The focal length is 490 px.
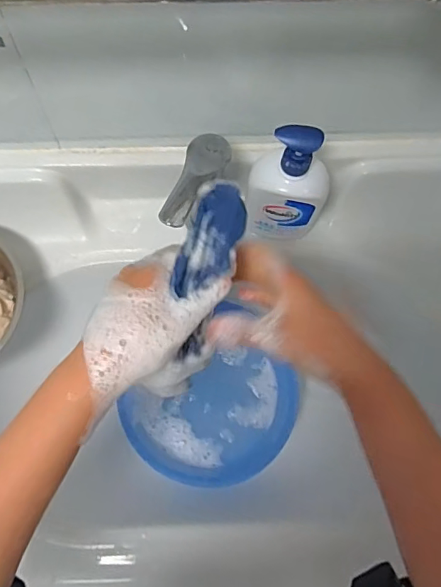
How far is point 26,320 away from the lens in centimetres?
60.5

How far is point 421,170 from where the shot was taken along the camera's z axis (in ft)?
2.02

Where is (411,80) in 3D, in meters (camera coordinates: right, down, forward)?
(0.218, -0.245, 0.547)

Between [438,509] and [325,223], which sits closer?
[438,509]

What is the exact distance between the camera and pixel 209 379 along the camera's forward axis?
0.67m

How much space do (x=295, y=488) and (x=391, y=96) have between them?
492 millimetres

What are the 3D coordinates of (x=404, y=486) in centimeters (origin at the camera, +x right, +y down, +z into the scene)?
(11.5, 11.9, 33.2)

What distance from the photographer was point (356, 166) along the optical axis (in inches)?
23.96

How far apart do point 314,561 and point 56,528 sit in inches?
11.57

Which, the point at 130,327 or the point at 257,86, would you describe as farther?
the point at 257,86

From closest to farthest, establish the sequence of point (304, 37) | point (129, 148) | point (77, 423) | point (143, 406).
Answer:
point (77, 423) → point (304, 37) → point (129, 148) → point (143, 406)

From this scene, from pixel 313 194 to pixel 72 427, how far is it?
364mm

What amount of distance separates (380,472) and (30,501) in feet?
0.73

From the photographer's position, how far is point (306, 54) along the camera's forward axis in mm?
520

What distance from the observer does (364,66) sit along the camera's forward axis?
0.53 metres

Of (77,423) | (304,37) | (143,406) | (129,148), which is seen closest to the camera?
(77,423)

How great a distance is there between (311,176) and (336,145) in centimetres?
9.7

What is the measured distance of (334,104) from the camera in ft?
1.84

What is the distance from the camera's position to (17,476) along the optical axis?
0.30 metres

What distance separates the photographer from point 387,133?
593 mm

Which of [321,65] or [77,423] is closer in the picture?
[77,423]

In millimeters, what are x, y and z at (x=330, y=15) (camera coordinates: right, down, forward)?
(116, -294, 489)

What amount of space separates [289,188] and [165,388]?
0.859 feet
